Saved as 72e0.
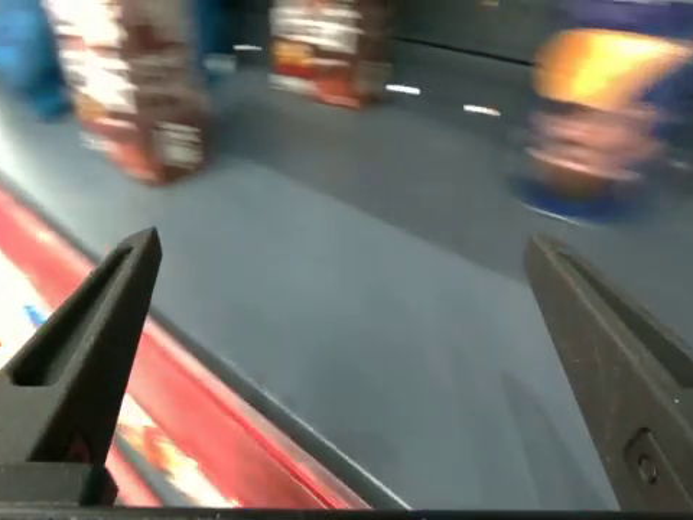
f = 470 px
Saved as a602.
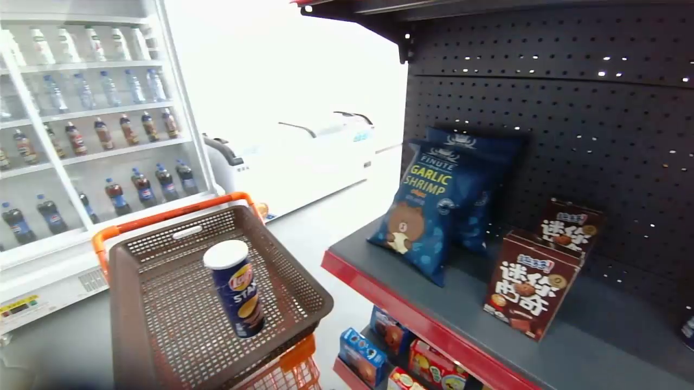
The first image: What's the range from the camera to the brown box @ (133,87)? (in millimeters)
It's about 247 mm away.
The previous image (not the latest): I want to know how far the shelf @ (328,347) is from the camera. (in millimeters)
198 mm, roughly.
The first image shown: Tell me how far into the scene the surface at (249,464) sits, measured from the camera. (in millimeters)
Its depth is about 178 mm.
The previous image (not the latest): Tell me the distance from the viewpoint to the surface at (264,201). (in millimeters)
The depth is 276 mm.
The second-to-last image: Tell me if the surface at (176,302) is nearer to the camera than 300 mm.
Yes.
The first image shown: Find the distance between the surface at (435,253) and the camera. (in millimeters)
244 mm, roughly.
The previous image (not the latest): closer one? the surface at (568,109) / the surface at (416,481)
The surface at (416,481) sits closer.
